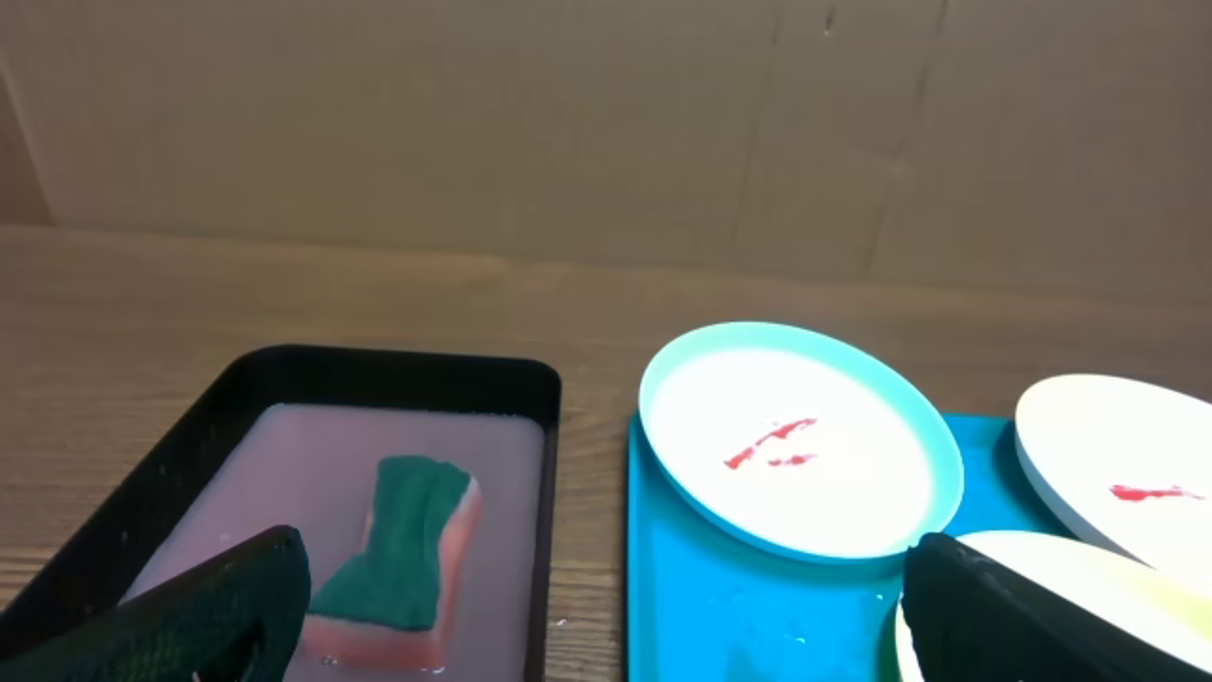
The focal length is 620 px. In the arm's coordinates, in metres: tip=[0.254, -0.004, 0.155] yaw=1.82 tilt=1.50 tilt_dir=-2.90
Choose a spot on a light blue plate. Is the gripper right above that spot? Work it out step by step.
Light blue plate: at (712, 340)
Spot straight below the gripper: below the image
Error right in the image ≈ 0.083 m
Error up in the image ≈ 0.294 m
Image right, in the arm's axes = (cos(yaw), sin(yaw)) = (cos(1.82), sin(1.82)) = (-0.247, 0.969)
Image up, in the arm's axes = (-sin(yaw), cos(yaw)) = (-0.969, -0.247)
Move = error right * image right + error up * image up = 0.083 * (-0.247, 0.969) + 0.294 * (-0.969, -0.247) = (-0.305, 0.008) m
Target = tip + move = (0.254, -0.004) + (-0.305, 0.008) = (-0.051, 0.004) m
Length of the move = sqrt((-0.305)^2 + 0.008^2) = 0.305 m
Lined up (within 0.02 m)? 0.305 >= 0.02, so no
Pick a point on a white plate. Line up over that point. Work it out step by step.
White plate: at (1112, 432)
Spot straight below the gripper: below the image
Error right in the image ≈ 0.337 m
Error up in the image ≈ 0.243 m
Image right, in the arm's axes = (cos(yaw), sin(yaw)) = (cos(1.82), sin(1.82)) = (-0.247, 0.969)
Image up, in the arm's axes = (-sin(yaw), cos(yaw)) = (-0.969, -0.247)
Move = error right * image right + error up * image up = 0.337 * (-0.247, 0.969) + 0.243 * (-0.969, -0.247) = (-0.319, 0.267) m
Target = tip + move = (0.254, -0.004) + (-0.319, 0.267) = (-0.065, 0.263) m
Length of the move = sqrt((-0.319)^2 + 0.267^2) = 0.416 m
Already lined up (within 0.02 m)? 0.416 >= 0.02, so no
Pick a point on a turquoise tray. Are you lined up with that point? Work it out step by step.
Turquoise tray: at (743, 616)
Spot straight below the gripper: below the image
Error right in the image ≈ 0.077 m
Error up in the image ≈ 0.109 m
Image right, in the arm's axes = (cos(yaw), sin(yaw)) = (cos(1.82), sin(1.82)) = (-0.247, 0.969)
Image up, in the arm's axes = (-sin(yaw), cos(yaw)) = (-0.969, -0.247)
Move = error right * image right + error up * image up = 0.077 * (-0.247, 0.969) + 0.109 * (-0.969, -0.247) = (-0.125, 0.048) m
Target = tip + move = (0.254, -0.004) + (-0.125, 0.048) = (0.129, 0.044) m
Length of the move = sqrt((-0.125)^2 + 0.048^2) = 0.134 m
Lined up (within 0.02 m)? 0.134 >= 0.02, so no
